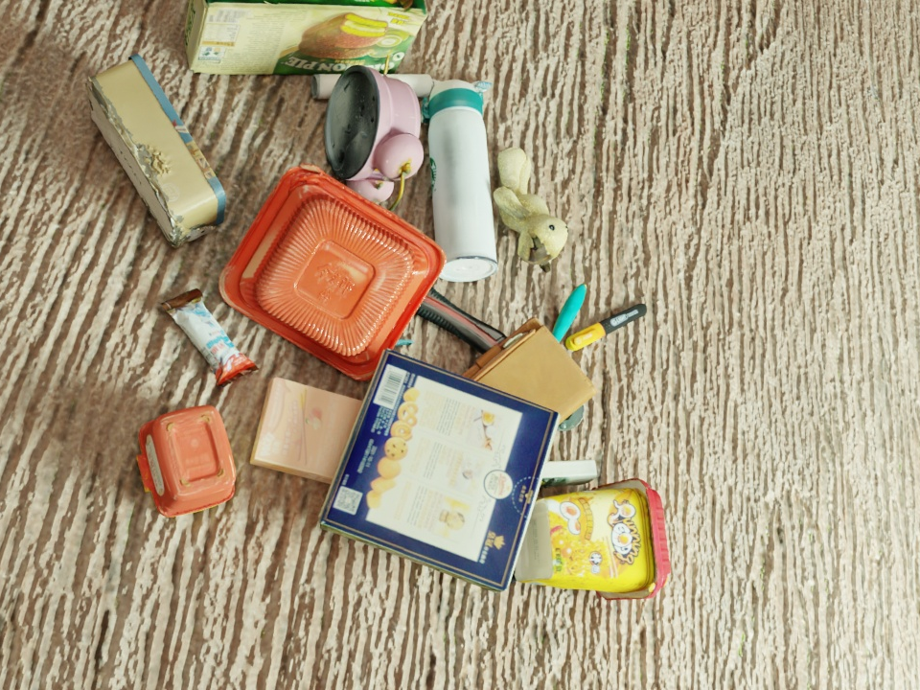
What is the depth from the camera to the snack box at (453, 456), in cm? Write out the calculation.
Edges: (351, 430), (536, 498)
Real size parallel to the image plane: about 18.5 cm
Size in the image = sqrt((536 - 351)^2 + (498 - 430)^2) = 197 px
Focal length: about 880 px
Distance = focal length * real size / size in the image = 880 * 18.5 / 197 = 82.6 cm
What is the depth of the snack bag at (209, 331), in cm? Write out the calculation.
Edges: (178, 294), (237, 377)
Real size parallel to the image plane: about 9.8 cm
Size in the image = sqrt((237 - 178)^2 + (377 - 294)^2) = 102 px
Distance = focal length * real size / size in the image = 880 * 9.8 / 102 = 84.5 cm
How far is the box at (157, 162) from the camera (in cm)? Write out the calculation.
Edges: (107, 69), (206, 232)
Real size parallel to the image plane: about 18.5 cm
Size in the image = sqrt((206 - 107)^2 + (232 - 69)^2) = 191 px
Distance = focal length * real size / size in the image = 880 * 18.5 / 191 = 85.2 cm
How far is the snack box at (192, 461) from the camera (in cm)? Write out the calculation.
Edges: (174, 410), (199, 511)
Real size parallel to the image plane: about 9.3 cm
Size in the image = sqrt((199 - 174)^2 + (511 - 410)^2) = 104 px
Distance = focal length * real size / size in the image = 880 * 9.3 / 104 = 78.7 cm
